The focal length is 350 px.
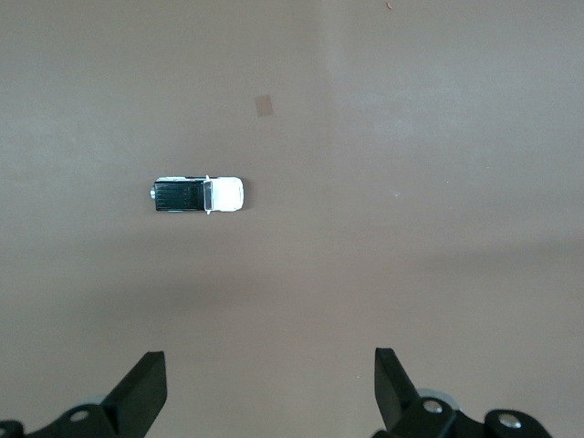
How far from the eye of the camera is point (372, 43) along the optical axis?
1.698 feet

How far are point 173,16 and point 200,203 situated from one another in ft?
0.891

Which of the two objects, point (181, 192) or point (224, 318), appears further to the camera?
point (224, 318)

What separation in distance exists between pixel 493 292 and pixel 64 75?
29.61 inches

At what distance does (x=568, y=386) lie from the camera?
615 mm

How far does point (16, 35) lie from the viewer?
19.98 inches

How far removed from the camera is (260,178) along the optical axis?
54.9 centimetres

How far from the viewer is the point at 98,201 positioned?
0.550 m

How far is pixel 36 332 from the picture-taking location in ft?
1.907

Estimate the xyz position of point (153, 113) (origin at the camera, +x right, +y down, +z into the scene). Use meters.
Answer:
(-0.212, -0.165, 0.530)

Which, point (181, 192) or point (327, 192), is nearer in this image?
point (181, 192)

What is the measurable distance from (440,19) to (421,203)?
0.272 m

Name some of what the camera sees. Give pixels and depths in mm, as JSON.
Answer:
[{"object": "toy", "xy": [198, 193], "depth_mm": 511}]

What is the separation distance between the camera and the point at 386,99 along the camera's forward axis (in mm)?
531

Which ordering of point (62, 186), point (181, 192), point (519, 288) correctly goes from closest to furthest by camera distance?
1. point (181, 192)
2. point (62, 186)
3. point (519, 288)

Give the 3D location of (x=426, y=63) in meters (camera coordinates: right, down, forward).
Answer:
(0.196, -0.238, 0.523)

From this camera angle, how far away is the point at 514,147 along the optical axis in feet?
1.791

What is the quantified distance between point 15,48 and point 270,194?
424mm
